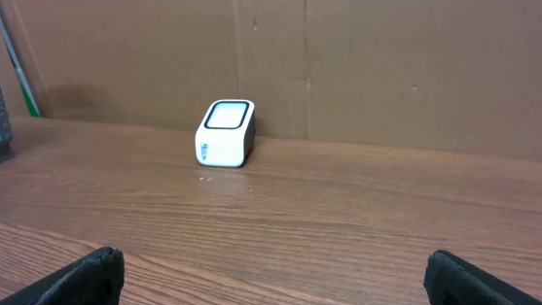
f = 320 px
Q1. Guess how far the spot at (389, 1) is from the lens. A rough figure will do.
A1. About 504 mm from the camera.

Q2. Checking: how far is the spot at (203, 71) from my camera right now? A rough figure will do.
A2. About 686 mm.

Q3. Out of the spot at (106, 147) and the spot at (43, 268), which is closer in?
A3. It's the spot at (43, 268).

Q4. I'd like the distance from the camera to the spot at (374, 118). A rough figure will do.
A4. The spot at (374, 118) sits about 594 mm away.

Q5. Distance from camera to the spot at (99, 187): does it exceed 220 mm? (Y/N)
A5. Y

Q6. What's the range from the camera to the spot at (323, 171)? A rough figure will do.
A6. 531 mm, roughly.

